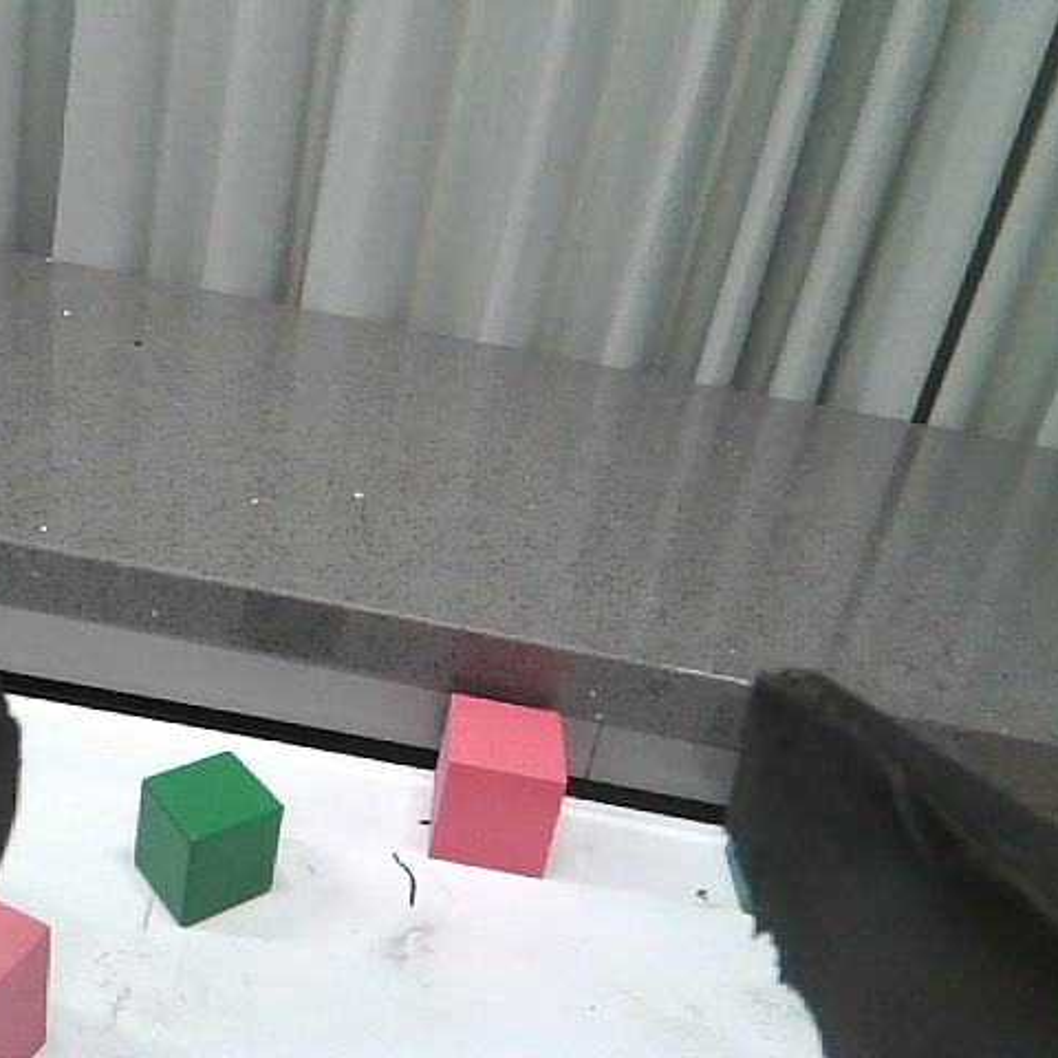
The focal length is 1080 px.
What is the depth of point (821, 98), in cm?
109.2
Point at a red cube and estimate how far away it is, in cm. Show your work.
Position in the image: (499, 787)
Edges: (485, 864), (514, 706)
Size in the image = sqrt((514 - 485)**2 + (864 - 706)**2) = 161 px
Physical size ~ 8.0 cm
Distance = focal length * physical size / size in the image = 1080 * 8.0 / 161 = 53.7 cm
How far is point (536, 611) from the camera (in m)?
0.61
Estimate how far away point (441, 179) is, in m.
1.14
